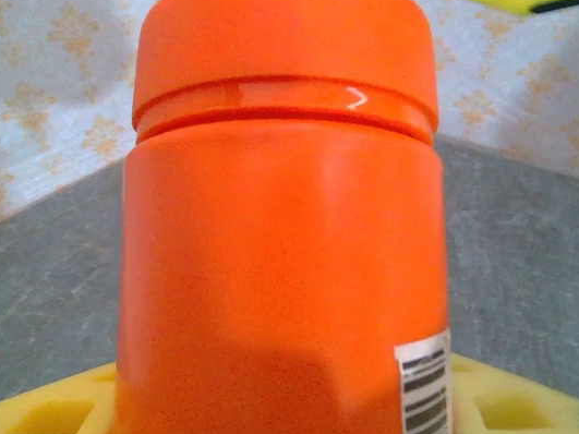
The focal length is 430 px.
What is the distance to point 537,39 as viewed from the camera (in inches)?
21.20

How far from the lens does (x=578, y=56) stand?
1.719 ft

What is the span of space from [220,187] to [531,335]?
366 millimetres

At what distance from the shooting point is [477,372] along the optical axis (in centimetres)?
7.3

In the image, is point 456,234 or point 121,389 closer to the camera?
point 121,389

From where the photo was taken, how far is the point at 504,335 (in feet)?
1.12

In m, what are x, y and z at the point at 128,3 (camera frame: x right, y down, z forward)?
(-0.191, -0.252, 0.498)

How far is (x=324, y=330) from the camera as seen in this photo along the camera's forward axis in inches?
1.89

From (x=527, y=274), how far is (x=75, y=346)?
15.40 inches

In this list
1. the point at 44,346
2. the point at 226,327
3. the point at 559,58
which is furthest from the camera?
the point at 559,58

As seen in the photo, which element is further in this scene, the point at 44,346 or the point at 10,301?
the point at 10,301

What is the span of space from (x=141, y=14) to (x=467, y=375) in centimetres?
56.4

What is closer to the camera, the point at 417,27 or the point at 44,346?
the point at 417,27

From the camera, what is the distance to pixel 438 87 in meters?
0.63

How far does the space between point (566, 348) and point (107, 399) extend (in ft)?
1.20

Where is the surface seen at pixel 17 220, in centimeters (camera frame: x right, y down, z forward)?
(-28.8, 0.4, 44.7)

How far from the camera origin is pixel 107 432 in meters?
0.06

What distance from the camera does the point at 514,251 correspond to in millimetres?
421

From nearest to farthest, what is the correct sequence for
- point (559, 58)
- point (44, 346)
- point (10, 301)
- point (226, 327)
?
1. point (226, 327)
2. point (44, 346)
3. point (10, 301)
4. point (559, 58)

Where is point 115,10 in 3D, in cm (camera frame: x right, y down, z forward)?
(-20.2, -23.9, 48.6)

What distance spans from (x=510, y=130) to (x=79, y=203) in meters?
0.58

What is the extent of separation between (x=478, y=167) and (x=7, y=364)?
1.765 feet

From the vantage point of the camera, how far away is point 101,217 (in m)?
0.45
